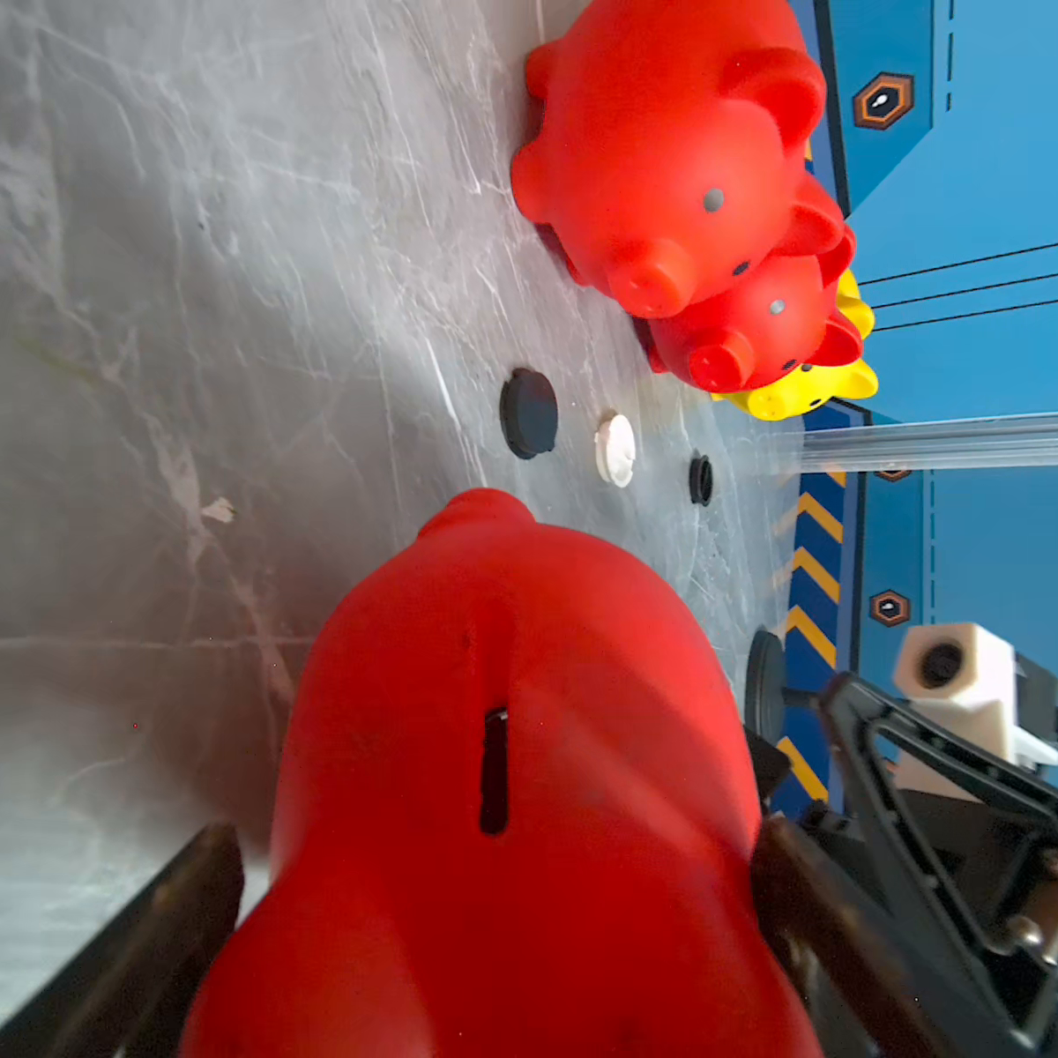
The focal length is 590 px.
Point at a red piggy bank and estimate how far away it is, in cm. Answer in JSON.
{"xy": [670, 185], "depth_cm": 20.1}
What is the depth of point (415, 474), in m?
0.199
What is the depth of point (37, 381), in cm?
11.4
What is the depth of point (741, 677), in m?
0.562
